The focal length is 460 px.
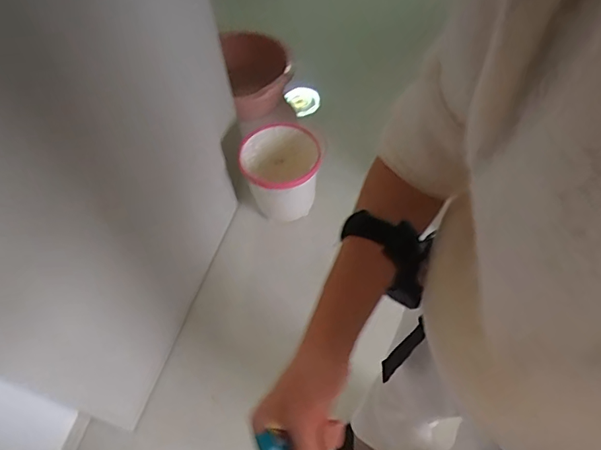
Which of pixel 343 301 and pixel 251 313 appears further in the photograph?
pixel 251 313

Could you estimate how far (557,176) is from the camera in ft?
0.682

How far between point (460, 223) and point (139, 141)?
2.680ft

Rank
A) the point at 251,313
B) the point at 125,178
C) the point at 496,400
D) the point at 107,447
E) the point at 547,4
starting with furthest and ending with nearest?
the point at 251,313 → the point at 107,447 → the point at 125,178 → the point at 496,400 → the point at 547,4

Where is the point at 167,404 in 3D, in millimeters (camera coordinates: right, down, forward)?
(-416, 563, 1423)

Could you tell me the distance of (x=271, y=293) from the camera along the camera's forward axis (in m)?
1.586

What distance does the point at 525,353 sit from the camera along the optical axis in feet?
0.888

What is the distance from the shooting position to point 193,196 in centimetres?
138.3

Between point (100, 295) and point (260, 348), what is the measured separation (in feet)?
2.049

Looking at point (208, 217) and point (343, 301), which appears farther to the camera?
point (208, 217)

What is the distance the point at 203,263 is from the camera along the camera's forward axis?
1.565m

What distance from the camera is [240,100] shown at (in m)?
1.614

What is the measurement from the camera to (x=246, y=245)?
1.536 m

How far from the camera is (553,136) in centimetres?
20.5

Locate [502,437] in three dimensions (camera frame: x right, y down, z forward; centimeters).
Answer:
(14.5, 15.2, 32.6)

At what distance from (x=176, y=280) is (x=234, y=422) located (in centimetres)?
52.6

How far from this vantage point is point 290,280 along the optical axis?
1.602 m

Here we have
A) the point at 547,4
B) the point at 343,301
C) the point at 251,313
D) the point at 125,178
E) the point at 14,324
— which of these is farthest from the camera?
the point at 251,313

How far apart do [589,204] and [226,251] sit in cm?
137.8

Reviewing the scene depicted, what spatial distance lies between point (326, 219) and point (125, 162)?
72.1 centimetres

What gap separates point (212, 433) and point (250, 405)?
0.150 meters

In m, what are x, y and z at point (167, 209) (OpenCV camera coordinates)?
(-0.378, -0.044, 1.294)

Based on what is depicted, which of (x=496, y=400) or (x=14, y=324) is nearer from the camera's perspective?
(x=496, y=400)
